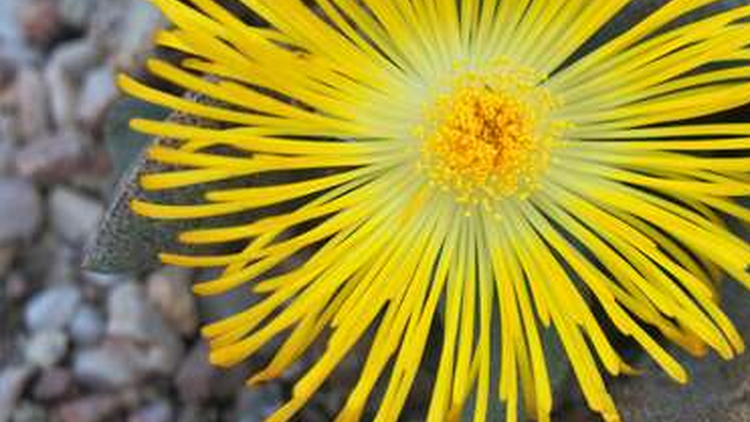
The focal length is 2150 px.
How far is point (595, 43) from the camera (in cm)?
13.9
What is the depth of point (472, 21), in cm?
13.6
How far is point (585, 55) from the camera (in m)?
0.139
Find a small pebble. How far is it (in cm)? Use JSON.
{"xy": [53, 156], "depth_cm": 15.8}
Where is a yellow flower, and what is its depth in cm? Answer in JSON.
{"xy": [474, 130], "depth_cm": 13.6}
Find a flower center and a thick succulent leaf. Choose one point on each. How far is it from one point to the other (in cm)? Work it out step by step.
Flower center: pixel (488, 136), depth: about 13.6 cm
Thick succulent leaf: pixel (148, 233), depth: about 13.2 cm
Difference across the image: about 2.2 cm
Depth difference = 13.6 - 13.2 = 0.4 cm
Total distance = sqrt(difference across the image^2 + depth difference^2) = sqrt(2.2^2 + 0.4^2) = 2.2 cm
